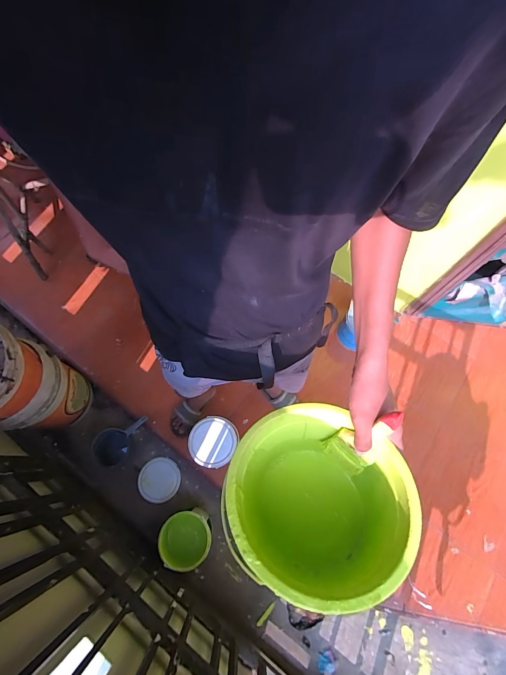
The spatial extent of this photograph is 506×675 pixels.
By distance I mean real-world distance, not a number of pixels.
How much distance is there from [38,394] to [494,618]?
189.0 cm

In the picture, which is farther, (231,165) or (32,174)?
(32,174)

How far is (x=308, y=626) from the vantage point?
1.230 metres

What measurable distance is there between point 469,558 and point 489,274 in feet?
3.830

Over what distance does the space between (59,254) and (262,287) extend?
198.8 centimetres

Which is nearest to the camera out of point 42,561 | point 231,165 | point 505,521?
point 231,165

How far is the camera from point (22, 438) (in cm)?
143.7

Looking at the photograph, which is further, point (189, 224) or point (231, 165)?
point (189, 224)

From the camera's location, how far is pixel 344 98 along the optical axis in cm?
18.3

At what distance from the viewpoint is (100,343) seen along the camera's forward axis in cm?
158.2

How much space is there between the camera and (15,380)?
2.902 ft

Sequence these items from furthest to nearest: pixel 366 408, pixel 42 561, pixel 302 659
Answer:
pixel 302 659
pixel 42 561
pixel 366 408

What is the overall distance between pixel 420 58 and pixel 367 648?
5.686 feet

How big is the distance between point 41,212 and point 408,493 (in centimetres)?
221.5

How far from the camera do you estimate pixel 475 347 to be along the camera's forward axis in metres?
1.634

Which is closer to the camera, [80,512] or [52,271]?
[80,512]

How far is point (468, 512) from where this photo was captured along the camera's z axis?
1.328m

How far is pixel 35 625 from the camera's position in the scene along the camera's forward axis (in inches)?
27.93

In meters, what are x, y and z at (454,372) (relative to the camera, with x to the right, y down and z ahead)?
(1.017, 0.176, 1.574)

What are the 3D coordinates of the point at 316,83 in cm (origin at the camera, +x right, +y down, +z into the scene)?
(3.5, -14.1, 17.4)

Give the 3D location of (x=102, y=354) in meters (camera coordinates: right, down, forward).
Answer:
(-0.750, 0.085, 1.554)

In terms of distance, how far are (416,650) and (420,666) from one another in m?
0.053

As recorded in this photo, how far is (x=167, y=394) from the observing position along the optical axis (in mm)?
1509
